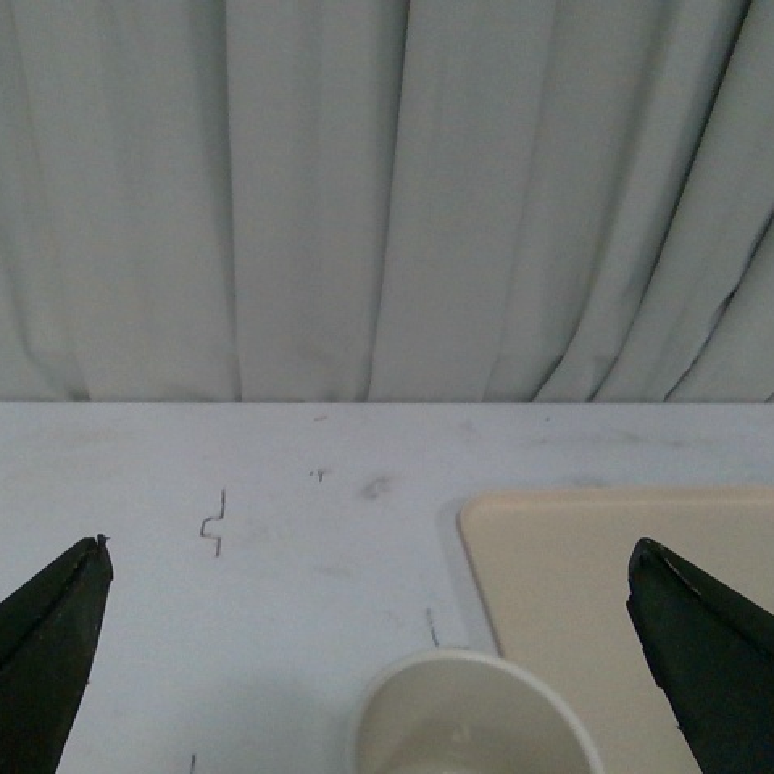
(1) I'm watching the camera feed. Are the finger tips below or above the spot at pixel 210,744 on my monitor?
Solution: Above
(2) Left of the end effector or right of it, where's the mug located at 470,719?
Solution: Right
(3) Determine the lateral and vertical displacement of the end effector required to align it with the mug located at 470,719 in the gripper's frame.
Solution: Right: 7.0 cm, down: 20.6 cm
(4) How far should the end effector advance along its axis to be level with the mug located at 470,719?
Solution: 10.3 cm
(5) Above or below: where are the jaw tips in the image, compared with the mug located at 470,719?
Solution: Above
